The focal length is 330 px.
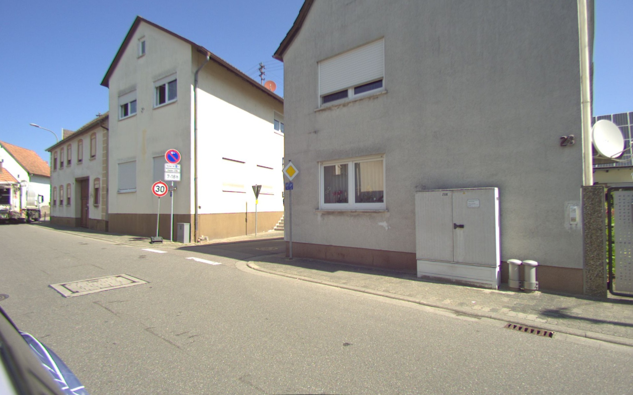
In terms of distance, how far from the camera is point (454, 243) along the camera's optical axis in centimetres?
614

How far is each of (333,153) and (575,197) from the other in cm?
501

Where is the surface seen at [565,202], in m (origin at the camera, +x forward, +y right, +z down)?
(5.34, 4.12, 0.10)

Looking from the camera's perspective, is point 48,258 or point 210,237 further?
point 210,237

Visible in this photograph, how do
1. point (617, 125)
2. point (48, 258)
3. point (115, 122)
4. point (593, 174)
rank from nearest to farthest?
point (593, 174), point (617, 125), point (48, 258), point (115, 122)

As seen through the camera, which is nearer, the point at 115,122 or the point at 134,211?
the point at 134,211

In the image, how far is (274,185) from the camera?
65.6 feet

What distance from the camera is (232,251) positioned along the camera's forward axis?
1107 centimetres

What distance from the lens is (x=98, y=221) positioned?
1896cm

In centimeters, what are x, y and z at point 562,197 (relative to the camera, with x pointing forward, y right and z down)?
(538, 410, 2)

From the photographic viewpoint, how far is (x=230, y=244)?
13.8m

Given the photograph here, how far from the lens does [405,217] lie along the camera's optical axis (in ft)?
23.5

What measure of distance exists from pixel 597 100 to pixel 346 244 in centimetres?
540

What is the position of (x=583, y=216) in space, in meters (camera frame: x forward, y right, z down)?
(5.18, 4.28, 0.31)

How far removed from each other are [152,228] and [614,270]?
1555cm

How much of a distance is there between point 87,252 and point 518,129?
12.1 metres

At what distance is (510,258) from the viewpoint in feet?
19.1

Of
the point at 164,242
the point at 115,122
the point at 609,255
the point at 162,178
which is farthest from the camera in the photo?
the point at 115,122

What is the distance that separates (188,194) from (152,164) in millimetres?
3239

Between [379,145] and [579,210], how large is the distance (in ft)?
12.7

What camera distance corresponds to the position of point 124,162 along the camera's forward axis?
663 inches

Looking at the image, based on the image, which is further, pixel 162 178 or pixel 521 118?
pixel 162 178

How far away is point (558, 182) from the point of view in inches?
213
